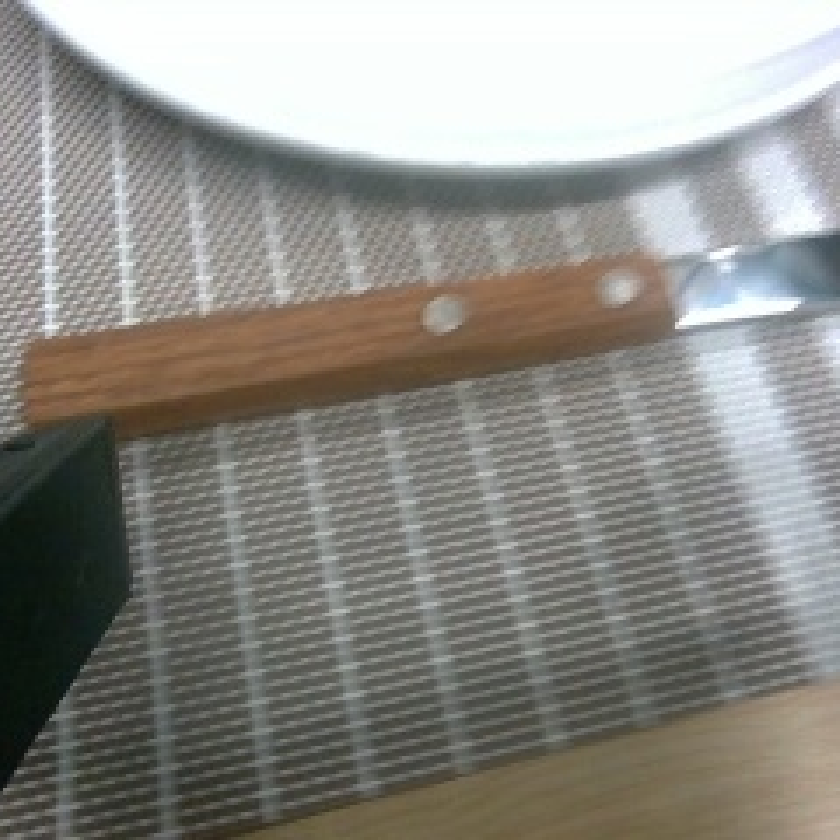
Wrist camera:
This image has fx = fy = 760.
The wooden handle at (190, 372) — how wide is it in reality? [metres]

0.015 metres.

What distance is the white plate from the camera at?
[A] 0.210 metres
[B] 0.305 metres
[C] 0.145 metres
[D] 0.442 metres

C

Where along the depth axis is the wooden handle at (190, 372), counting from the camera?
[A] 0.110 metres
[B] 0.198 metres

A

